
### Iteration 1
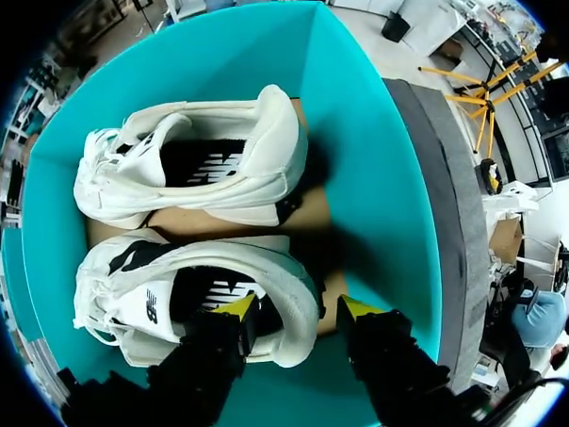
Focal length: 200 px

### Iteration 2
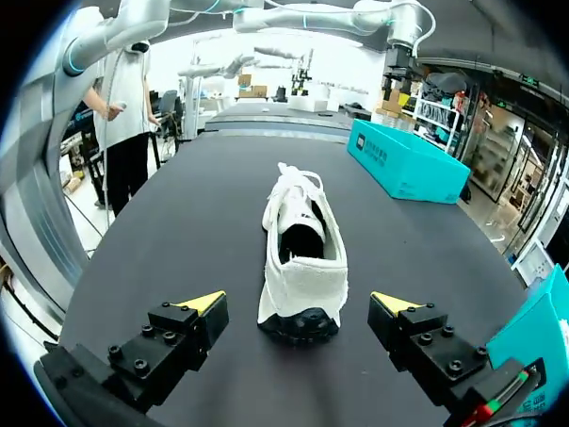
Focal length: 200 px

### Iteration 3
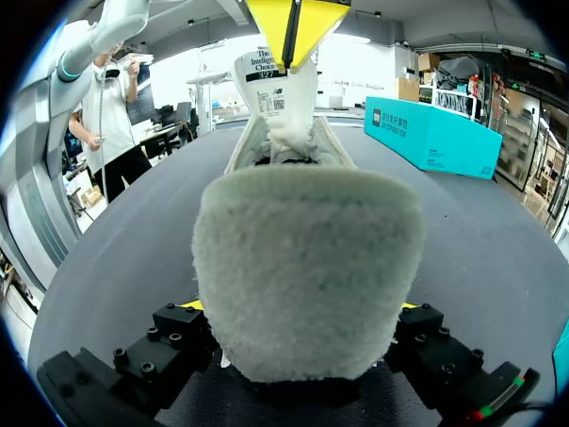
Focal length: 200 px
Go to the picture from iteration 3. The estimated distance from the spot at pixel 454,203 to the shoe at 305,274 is 12.7 inches.
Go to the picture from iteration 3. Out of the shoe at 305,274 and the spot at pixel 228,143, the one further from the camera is the spot at pixel 228,143.
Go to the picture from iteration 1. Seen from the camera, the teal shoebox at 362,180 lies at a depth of 4.7 inches.
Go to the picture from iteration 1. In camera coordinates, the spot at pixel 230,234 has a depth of 7.7 inches.
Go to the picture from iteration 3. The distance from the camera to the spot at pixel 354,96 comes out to 129.0 inches.
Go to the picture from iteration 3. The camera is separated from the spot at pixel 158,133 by 58.2 inches.
